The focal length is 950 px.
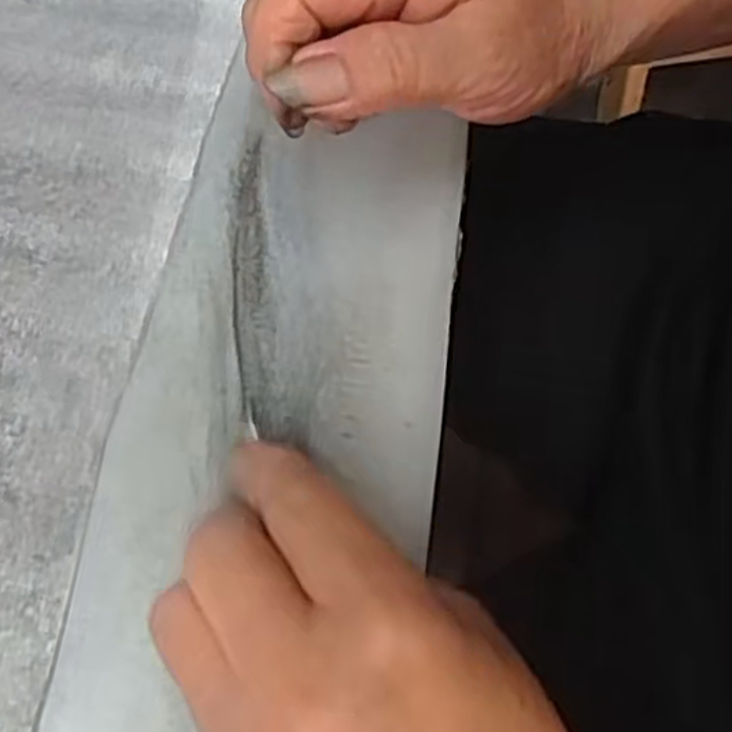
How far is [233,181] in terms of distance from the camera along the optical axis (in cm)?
29.1

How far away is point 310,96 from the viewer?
0.755 ft

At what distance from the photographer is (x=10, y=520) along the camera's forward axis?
274 millimetres

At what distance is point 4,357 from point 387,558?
5.42 inches

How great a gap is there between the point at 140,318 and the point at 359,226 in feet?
0.238

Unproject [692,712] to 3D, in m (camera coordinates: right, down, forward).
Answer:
(0.089, 0.092, 0.298)

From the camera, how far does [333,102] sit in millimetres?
232

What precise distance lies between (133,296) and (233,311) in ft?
0.100

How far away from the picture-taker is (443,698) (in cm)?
20.7

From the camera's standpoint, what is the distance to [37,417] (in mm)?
281

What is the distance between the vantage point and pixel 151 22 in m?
0.295

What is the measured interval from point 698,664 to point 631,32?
7.18 inches

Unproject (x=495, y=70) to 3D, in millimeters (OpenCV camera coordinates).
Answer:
(33, -75, 235)

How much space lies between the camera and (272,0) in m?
0.226

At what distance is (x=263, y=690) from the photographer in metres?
0.209

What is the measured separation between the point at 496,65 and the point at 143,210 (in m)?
0.118

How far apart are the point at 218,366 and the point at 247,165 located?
6.4 cm

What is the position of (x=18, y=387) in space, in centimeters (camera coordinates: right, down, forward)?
(-10.4, 0.6, 28.1)
